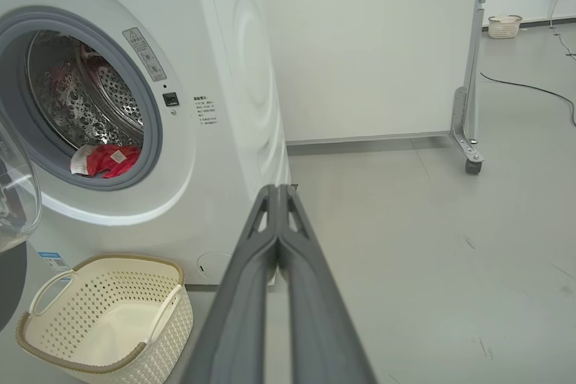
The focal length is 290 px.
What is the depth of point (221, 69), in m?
0.422
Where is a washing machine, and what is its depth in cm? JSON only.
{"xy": [106, 41], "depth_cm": 42.1}
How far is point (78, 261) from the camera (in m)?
0.705
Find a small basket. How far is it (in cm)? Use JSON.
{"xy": [109, 331], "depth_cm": 63.3}
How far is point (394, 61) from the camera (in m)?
0.833
